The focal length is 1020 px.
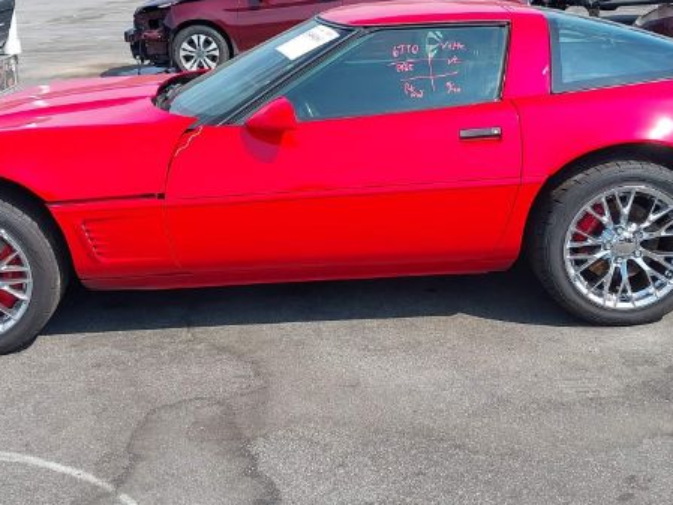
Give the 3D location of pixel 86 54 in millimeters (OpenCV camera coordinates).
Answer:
(-3921, -3096, 15778)

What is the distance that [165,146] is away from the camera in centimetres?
440

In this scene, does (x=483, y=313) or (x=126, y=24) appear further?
(x=126, y=24)

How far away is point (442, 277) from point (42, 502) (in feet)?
8.42

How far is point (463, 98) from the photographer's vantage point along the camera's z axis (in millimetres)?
4510

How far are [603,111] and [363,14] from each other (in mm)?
1223

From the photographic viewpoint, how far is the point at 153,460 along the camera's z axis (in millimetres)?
3622

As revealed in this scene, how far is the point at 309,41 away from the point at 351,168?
774 millimetres

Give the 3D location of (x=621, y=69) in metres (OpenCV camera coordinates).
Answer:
(1.30, -0.84, 4.68)

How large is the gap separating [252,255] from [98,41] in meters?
14.6

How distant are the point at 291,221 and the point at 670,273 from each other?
67.6 inches

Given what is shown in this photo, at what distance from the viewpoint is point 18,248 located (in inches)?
173

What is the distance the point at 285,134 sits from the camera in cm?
437

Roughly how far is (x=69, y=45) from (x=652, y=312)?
576 inches

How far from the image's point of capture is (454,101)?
4506 millimetres

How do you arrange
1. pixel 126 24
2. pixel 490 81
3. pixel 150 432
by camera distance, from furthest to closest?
pixel 126 24 → pixel 490 81 → pixel 150 432

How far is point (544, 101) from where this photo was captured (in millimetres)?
4516

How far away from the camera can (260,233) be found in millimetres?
4412

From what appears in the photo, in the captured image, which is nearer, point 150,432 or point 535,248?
point 150,432

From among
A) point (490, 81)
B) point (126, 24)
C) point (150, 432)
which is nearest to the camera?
point (150, 432)

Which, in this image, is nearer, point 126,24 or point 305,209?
point 305,209

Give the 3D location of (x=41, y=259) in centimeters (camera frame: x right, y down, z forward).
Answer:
(-127, 3, 440)

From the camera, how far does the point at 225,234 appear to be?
4.41 meters
